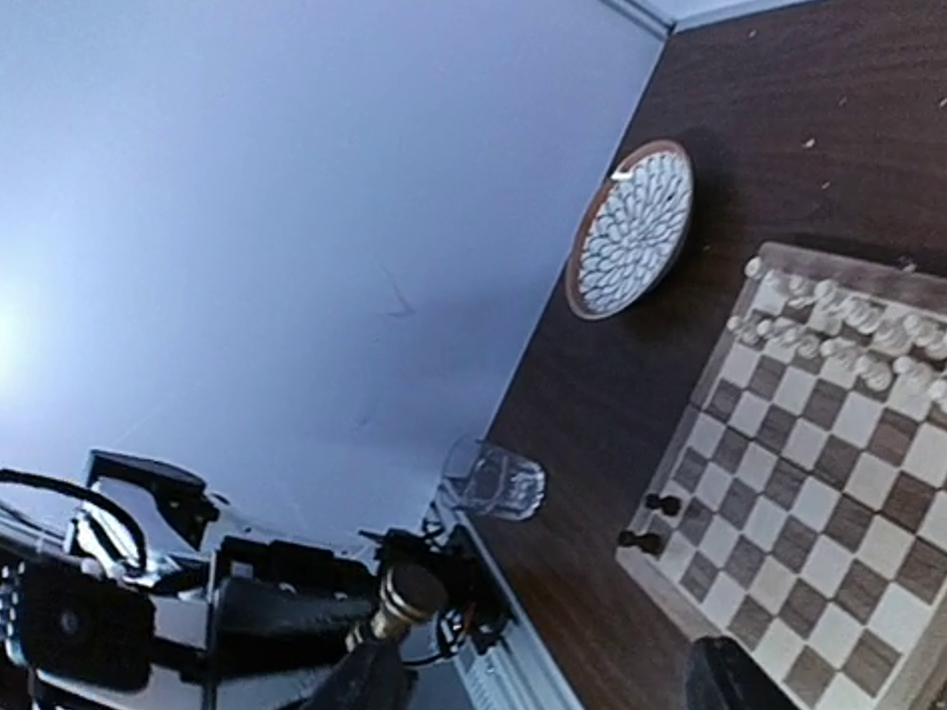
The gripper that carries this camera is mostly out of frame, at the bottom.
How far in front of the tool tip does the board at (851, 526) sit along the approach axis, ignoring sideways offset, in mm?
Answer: 215
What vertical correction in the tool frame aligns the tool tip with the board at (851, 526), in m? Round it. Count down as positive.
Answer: +0.17
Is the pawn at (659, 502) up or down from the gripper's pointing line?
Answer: down
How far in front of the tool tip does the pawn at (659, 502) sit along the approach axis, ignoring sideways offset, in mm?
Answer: 330
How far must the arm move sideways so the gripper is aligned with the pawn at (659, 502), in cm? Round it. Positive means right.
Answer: +9
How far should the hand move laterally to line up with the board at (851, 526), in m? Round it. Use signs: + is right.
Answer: +0.18
